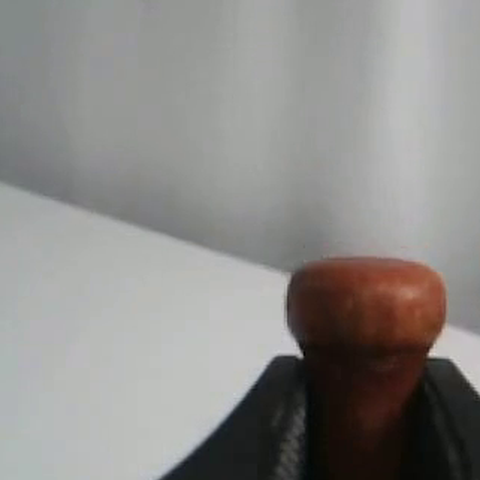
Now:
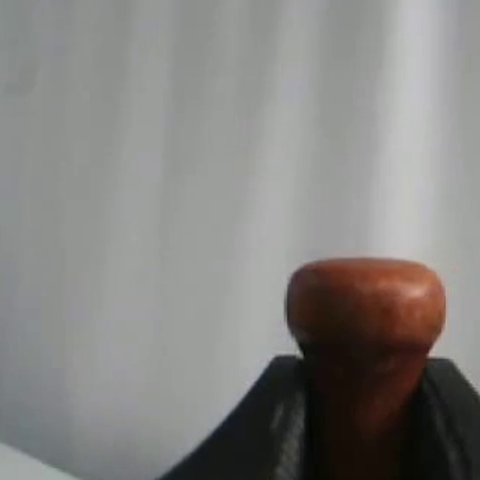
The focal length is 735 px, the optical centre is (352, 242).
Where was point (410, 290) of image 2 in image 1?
moved
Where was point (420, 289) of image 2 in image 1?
moved
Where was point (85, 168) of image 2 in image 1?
out of view
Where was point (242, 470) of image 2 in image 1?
on the gripper
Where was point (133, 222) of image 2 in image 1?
out of view
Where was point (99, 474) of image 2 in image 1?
[105, 199]
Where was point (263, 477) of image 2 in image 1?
on the gripper
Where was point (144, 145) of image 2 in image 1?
out of view
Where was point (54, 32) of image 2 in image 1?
out of view
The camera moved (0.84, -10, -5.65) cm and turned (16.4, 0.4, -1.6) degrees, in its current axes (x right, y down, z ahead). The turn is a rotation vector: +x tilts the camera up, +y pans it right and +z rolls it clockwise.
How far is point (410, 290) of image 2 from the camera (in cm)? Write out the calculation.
In image 1: it moved, so can't triangulate
Depth ~ 10.7 cm
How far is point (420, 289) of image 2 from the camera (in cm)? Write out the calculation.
In image 1: it moved, so can't triangulate
Depth ~ 10.8 cm
